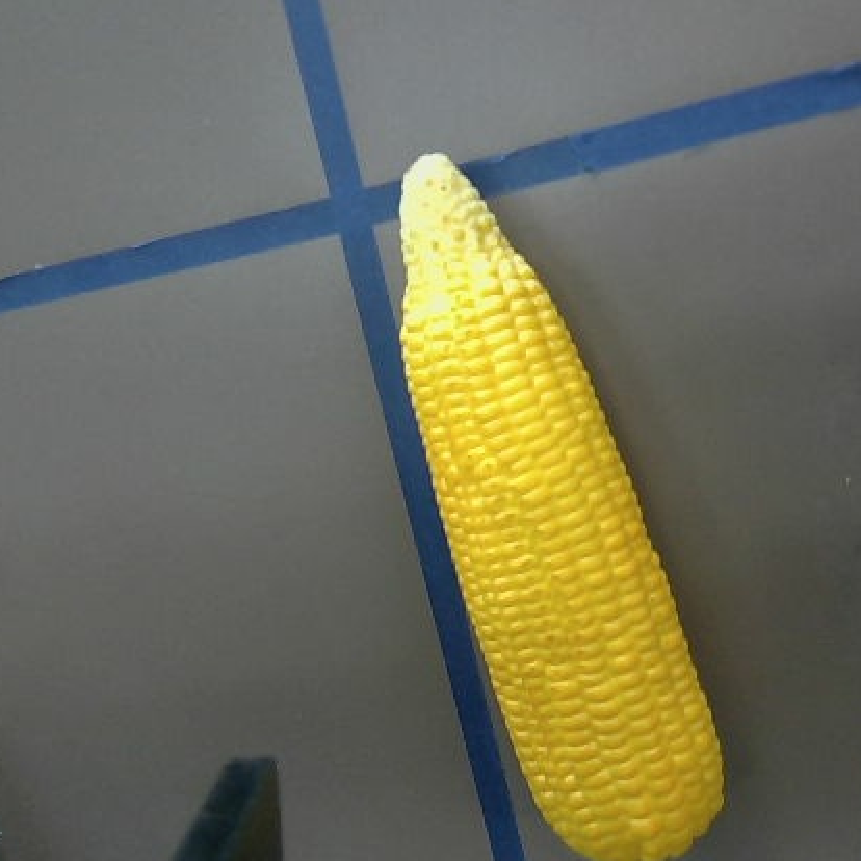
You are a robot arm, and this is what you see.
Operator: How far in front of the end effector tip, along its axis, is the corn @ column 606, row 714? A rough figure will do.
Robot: The corn @ column 606, row 714 is 0.07 meters ahead.
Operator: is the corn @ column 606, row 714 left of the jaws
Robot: Nope
